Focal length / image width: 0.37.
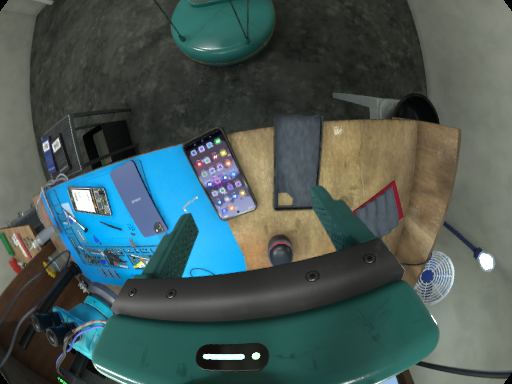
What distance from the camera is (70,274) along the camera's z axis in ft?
1.400

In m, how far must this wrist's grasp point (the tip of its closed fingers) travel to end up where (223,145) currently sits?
0.193

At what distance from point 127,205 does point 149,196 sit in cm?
7.2

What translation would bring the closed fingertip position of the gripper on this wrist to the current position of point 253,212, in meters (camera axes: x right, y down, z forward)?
(-0.001, 0.025, 0.224)

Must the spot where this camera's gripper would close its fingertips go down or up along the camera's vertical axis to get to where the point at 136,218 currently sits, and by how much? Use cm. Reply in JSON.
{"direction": "down", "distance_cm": 4.5}

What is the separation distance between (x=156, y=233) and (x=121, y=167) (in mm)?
167

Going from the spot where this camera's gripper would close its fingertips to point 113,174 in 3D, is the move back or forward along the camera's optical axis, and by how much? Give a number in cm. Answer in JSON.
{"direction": "forward", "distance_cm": 17.4}

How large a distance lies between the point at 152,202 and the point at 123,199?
3.15 inches

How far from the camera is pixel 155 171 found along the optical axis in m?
0.336

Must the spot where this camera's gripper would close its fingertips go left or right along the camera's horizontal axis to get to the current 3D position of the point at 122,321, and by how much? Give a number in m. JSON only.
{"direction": "left", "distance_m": 0.044}

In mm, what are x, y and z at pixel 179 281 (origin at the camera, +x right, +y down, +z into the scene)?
(-30, 35, 63)

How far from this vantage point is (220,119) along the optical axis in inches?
39.58

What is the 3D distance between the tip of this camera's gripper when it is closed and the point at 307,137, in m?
0.220

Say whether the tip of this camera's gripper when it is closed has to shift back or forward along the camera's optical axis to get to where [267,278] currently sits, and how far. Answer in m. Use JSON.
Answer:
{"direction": "back", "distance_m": 0.094}

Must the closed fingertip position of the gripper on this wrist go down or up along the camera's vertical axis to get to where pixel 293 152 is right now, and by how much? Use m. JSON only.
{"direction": "up", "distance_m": 0.086}

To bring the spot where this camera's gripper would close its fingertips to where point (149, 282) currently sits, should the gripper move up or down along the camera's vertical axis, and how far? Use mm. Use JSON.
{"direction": "down", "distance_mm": 23}

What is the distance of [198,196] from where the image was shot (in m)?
0.359

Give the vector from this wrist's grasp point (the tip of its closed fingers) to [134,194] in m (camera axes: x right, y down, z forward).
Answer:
(-0.255, -0.010, 0.194)

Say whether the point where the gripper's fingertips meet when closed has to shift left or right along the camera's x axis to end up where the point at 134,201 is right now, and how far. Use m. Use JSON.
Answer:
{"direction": "left", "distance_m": 0.261}

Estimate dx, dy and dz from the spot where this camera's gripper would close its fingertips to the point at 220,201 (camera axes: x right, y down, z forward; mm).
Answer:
(-64, 3, 201)
